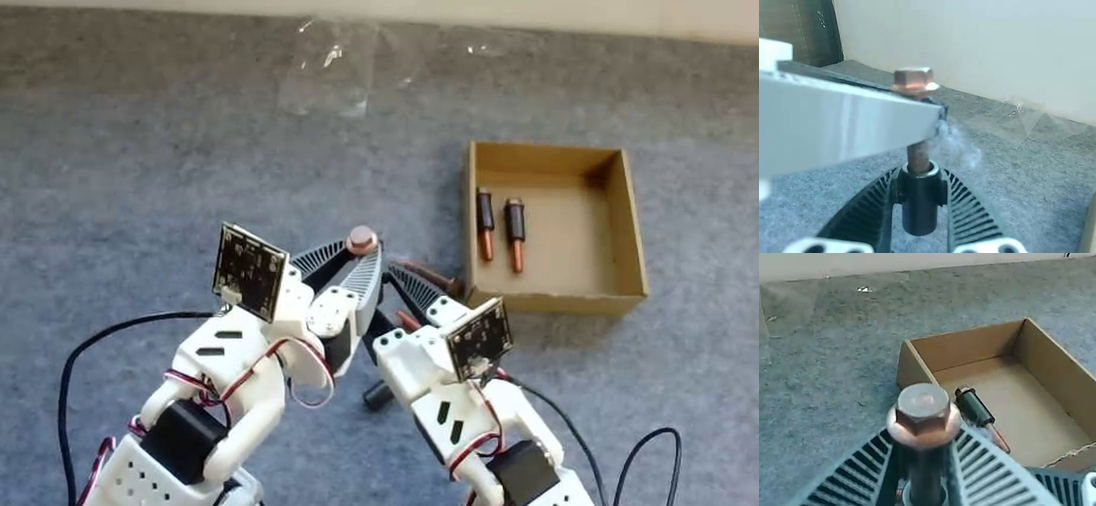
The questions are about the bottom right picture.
quick check: the cardboard box located at (x=1072, y=390) or the copper bolt located at (x=924, y=415) closer to cam?
Answer:
copper bolt
quick check: the black sleeve located at (x=922, y=502) or the point at (x=759, y=394) closer to cam?
Answer:
black sleeve located at (x=922, y=502)
quick check: the point at (x=943, y=291) or the point at (x=1040, y=350) closer to cam?
Answer:
point at (x=1040, y=350)
quick check: the point at (x=1038, y=388) or the point at (x=866, y=274) closer to cam?
Answer:
point at (x=1038, y=388)
What distance is the point at (x=855, y=325) from the camera at? Use mm. Just the number.
Answer:
434
I'd like to know the distance between the cardboard box located at (x=1072, y=390) and the copper bolt located at (x=924, y=415). Use mm. Just the number.
Answer:
299
Say the depth of the point at (x=964, y=383). Use mm. Just the number.
Answer:
392
What is the true 3D distance from the black sleeve located at (x=922, y=502) to the point at (x=964, y=383)? Use mm. Just the number.
Answer:
266
